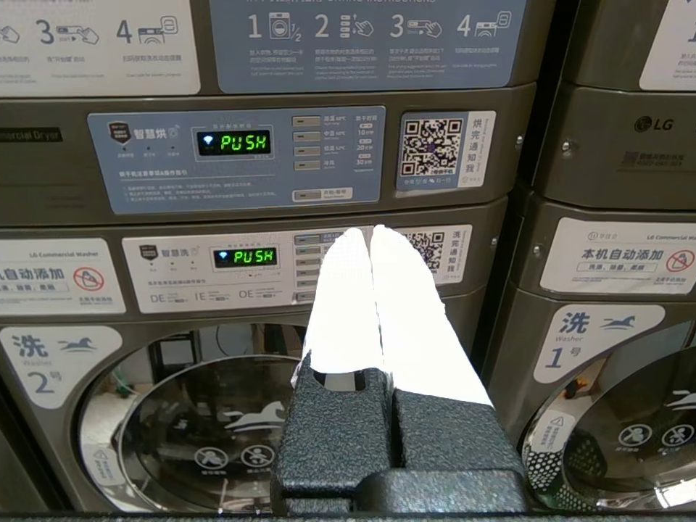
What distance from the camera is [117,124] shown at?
42.9cm

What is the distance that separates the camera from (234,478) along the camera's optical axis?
78.1 cm

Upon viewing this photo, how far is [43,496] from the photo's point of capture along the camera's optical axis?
2.654 feet

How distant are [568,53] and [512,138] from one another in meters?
0.098

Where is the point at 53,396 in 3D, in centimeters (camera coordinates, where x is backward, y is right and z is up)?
(-62.2, -39.9, -18.4)

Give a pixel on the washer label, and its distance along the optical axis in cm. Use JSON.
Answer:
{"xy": [58, 357], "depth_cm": 58.2}

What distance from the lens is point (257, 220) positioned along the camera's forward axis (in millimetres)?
509

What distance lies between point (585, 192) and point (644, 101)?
10.7 centimetres

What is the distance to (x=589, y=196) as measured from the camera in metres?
0.544

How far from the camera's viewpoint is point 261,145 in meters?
0.463

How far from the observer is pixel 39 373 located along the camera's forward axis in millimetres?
596

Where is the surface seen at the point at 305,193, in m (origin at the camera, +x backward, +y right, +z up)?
(-0.497, -0.045, 0.071)

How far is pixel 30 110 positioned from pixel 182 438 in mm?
507

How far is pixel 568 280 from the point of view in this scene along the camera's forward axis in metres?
0.607

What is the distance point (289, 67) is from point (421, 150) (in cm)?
16.0

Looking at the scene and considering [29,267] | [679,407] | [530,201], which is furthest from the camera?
[679,407]

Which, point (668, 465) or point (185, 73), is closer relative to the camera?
point (185, 73)

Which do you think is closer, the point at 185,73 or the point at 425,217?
the point at 185,73
